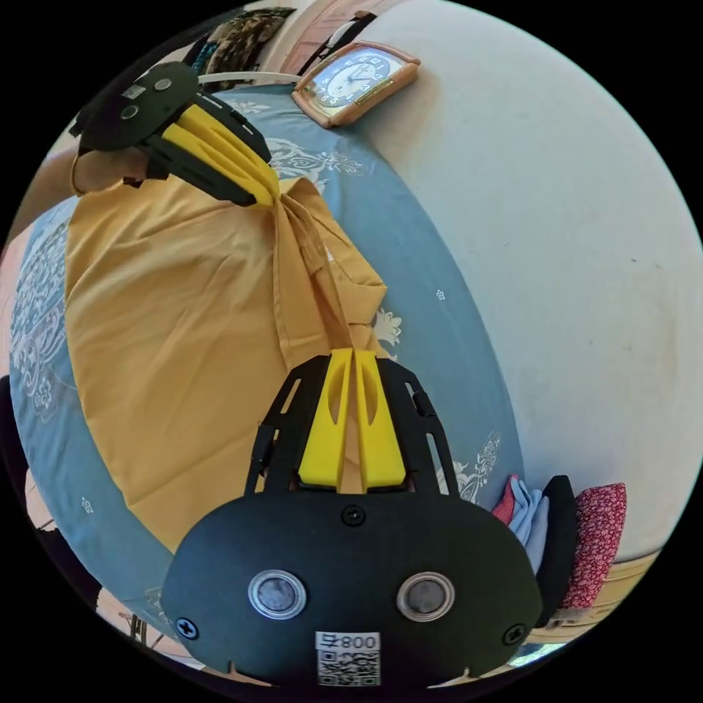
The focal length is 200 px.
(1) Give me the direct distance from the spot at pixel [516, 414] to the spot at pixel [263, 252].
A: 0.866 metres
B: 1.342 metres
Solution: A
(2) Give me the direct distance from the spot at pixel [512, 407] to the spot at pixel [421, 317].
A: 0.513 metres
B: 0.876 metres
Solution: A
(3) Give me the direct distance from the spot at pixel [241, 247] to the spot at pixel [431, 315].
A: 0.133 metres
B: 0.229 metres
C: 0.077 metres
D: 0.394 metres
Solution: D
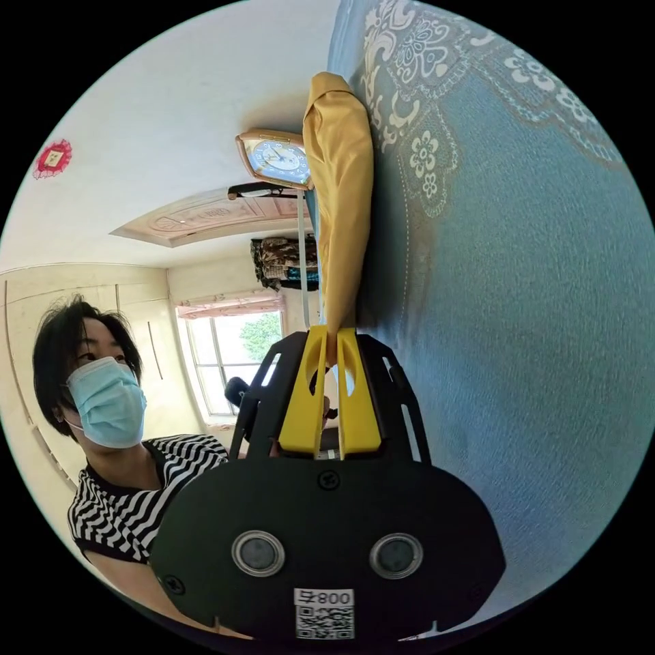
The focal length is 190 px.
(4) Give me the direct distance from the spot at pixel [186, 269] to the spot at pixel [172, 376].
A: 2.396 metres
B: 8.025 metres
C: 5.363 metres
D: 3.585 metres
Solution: A
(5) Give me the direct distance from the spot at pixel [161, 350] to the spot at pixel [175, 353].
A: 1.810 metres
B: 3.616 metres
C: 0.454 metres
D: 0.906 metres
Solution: C
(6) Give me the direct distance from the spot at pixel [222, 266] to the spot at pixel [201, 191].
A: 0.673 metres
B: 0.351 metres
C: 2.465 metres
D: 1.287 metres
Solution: C
